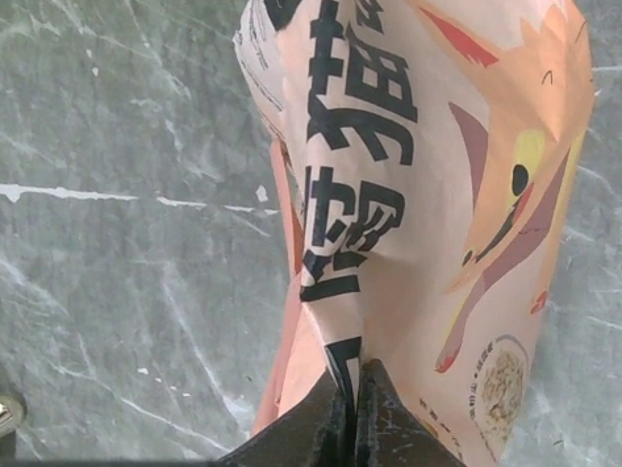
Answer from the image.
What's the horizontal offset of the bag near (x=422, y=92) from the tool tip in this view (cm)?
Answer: 1.5 centimeters right.
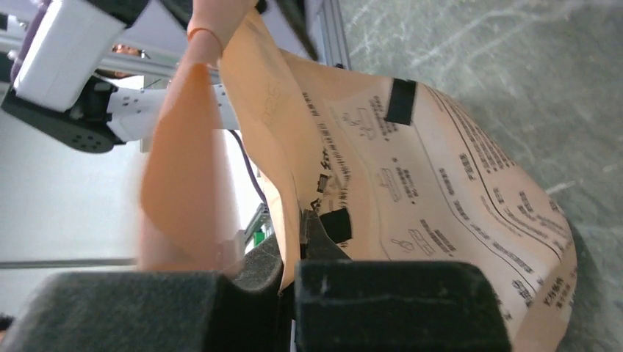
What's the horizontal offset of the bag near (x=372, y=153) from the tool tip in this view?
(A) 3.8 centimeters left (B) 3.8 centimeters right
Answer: (B) 3.8 centimeters right
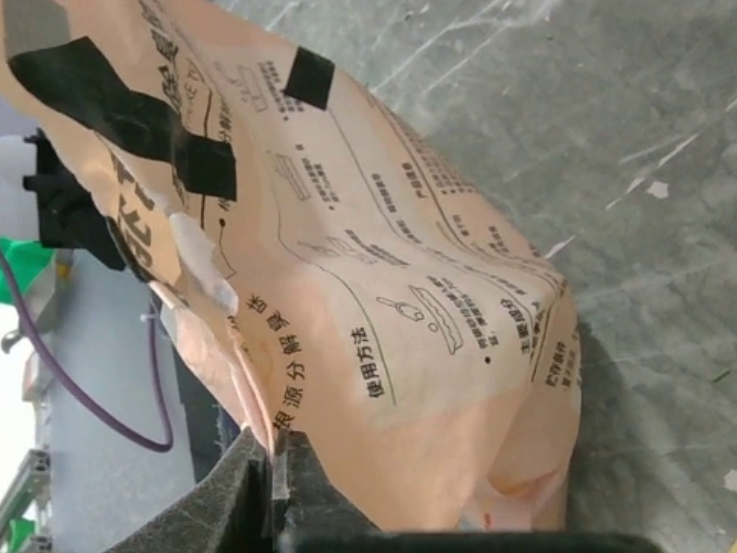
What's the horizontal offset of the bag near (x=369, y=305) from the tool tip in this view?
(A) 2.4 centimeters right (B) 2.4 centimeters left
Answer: (A) 2.4 centimeters right
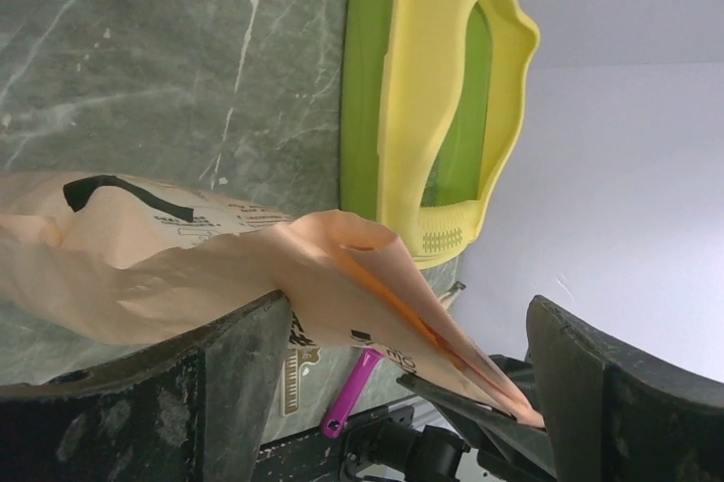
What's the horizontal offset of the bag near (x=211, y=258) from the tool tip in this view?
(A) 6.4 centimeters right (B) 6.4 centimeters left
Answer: (B) 6.4 centimeters left
